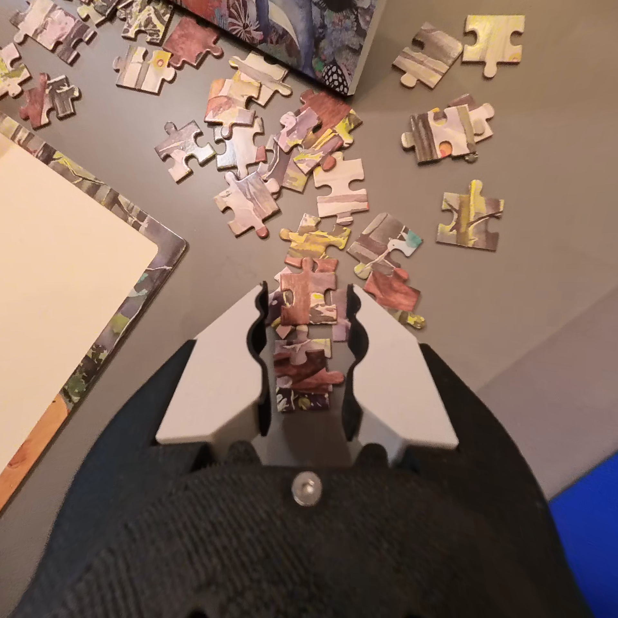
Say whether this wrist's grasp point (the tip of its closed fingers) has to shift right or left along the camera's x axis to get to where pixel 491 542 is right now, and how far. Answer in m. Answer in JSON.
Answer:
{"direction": "right", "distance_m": 0.030}

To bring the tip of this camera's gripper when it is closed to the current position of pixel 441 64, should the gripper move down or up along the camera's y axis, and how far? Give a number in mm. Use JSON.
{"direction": "up", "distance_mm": 140}

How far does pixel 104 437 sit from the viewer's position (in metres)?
0.062

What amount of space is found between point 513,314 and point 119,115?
0.291 meters

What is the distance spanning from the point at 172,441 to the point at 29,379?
0.189 meters

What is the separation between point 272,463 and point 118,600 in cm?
12.6

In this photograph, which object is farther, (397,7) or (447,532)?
(397,7)

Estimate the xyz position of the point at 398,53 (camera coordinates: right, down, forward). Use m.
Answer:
(0.058, -0.166, 0.169)

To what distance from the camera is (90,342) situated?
0.170 m

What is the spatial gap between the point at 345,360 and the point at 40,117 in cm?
27.9

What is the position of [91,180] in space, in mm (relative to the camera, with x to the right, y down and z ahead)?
(-152, -90, 181)

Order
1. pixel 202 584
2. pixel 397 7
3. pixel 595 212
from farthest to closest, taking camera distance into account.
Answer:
pixel 397 7 > pixel 595 212 > pixel 202 584

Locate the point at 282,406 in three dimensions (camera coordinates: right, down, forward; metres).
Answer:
(-0.016, 0.058, 0.155)

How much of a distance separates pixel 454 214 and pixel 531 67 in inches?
4.07

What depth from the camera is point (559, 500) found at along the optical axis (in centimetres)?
13.3

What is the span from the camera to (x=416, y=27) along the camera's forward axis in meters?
0.169

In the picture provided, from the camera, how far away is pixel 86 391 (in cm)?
16.8

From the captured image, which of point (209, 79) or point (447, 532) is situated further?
point (209, 79)

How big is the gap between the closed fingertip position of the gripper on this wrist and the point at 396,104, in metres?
0.130

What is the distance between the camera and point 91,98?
0.188 metres

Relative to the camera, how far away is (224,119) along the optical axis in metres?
0.173

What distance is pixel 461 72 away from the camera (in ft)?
0.536

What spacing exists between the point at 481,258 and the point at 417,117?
0.096 meters

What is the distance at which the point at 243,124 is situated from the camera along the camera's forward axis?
6.81 inches

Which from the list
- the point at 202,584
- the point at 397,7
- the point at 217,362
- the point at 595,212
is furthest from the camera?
the point at 397,7

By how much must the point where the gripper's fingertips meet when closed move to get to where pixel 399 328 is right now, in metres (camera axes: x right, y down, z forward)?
(0.035, 0.022, -0.054)
